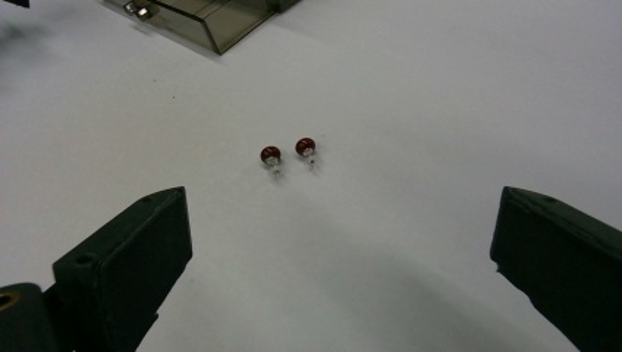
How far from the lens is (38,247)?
17.1 cm

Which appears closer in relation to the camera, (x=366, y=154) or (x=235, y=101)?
(x=366, y=154)

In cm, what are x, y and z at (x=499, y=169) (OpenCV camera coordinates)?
(9.3, -0.3, 15.6)

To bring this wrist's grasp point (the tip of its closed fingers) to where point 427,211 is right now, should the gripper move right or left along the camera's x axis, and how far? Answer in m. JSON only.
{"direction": "right", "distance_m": 0.046}

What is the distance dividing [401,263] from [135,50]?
291mm

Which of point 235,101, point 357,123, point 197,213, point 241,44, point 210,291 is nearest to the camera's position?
point 210,291

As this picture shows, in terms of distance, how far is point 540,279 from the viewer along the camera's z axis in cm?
7.5

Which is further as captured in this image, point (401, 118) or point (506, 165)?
point (401, 118)

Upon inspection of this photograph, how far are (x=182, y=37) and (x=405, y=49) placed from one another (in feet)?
0.64

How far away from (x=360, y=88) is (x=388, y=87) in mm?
18

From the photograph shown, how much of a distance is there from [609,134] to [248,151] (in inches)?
7.46

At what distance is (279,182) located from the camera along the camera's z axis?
0.17 meters

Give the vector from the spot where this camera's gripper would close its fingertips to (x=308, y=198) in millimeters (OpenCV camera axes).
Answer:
(-10, 5, 51)

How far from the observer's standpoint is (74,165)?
0.21 m

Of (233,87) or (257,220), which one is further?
(233,87)

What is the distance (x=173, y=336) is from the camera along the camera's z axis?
0.433ft

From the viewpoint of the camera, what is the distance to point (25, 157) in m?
0.22

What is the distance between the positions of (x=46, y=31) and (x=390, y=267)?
17.03 inches

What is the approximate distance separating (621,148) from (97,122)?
12.46 inches

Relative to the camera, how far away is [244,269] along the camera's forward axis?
0.14m

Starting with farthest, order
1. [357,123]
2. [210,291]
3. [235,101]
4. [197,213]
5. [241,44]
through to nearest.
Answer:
[241,44] > [235,101] > [357,123] > [197,213] > [210,291]

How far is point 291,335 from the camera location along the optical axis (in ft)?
0.41

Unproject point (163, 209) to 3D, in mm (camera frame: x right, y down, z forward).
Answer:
(-36, 8, 78)

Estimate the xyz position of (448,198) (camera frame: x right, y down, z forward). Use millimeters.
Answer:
(65, 11, 151)

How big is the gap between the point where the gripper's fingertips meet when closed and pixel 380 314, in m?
0.05

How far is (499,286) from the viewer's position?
0.12 meters

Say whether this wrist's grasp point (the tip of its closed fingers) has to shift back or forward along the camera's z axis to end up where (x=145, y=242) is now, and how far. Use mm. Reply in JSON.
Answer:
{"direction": "back", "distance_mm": 43}
